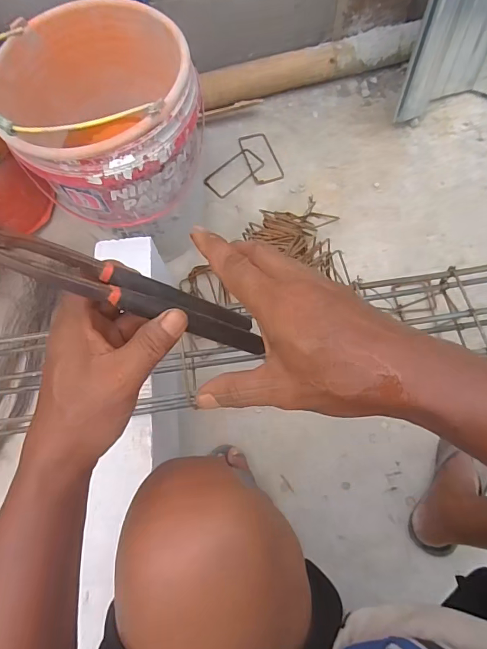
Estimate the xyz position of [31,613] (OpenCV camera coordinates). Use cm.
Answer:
(-12.9, 17.6, 24.6)

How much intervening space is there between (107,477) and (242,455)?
0.274 m

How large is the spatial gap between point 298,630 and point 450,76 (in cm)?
129.5

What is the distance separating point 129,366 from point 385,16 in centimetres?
129.0

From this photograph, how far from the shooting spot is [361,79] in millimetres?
1159

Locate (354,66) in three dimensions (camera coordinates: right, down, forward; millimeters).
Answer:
(303, -706, 1104)

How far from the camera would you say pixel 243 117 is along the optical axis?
1117 mm

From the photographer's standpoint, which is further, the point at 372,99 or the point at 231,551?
the point at 372,99

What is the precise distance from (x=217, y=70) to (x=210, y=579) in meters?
1.169

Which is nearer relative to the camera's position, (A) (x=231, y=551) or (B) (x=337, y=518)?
(A) (x=231, y=551)

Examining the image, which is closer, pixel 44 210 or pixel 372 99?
pixel 44 210

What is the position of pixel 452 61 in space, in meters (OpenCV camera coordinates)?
(0.538, -0.677, 1.039)

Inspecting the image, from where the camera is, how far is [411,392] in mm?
198

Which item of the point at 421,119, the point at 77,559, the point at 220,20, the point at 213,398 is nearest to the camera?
the point at 213,398

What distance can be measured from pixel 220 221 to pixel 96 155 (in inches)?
17.15

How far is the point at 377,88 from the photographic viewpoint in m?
1.139

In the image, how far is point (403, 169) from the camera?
3.427ft

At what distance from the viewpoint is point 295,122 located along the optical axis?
111.7 centimetres

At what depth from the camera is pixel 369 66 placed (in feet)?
3.654

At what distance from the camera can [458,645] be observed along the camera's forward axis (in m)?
0.349

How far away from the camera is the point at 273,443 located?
2.674ft

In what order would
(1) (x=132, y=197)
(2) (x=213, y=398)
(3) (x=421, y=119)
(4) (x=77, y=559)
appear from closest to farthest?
(2) (x=213, y=398) < (4) (x=77, y=559) < (1) (x=132, y=197) < (3) (x=421, y=119)

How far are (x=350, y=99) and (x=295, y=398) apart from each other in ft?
3.816
